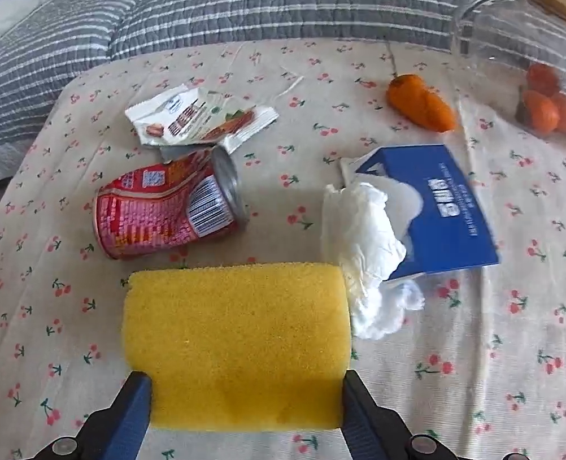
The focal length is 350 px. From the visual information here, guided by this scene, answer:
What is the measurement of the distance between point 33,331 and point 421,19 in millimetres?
448

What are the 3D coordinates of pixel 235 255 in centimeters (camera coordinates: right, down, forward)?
(-2.7, 1.4, 20.0)

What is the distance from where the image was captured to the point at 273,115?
0.829 feet

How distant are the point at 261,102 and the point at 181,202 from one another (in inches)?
5.24

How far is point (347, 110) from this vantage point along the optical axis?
0.262 metres

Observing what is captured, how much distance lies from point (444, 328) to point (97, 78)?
1.397ft

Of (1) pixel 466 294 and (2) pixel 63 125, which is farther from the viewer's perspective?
(2) pixel 63 125

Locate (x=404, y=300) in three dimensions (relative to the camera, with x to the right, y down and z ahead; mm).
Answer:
(61, 33, 162)

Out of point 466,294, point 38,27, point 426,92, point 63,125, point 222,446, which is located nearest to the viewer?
point 222,446

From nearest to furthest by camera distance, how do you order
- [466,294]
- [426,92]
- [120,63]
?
[466,294], [426,92], [120,63]

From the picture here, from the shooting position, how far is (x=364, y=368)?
0.518 feet

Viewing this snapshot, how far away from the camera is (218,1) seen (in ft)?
1.150

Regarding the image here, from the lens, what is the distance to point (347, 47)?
0.307 metres

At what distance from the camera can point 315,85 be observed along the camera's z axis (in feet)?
0.925

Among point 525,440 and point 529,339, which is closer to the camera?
point 525,440

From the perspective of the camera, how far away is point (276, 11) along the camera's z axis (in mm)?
337

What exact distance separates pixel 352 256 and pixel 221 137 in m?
0.139

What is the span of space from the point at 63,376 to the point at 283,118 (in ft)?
0.779

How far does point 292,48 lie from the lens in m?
0.313

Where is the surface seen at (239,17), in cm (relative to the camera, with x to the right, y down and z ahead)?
(-4.2, -24.9, 34.8)

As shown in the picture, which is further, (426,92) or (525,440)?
(426,92)

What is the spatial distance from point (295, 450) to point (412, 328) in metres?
0.084

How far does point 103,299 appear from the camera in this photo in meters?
0.192
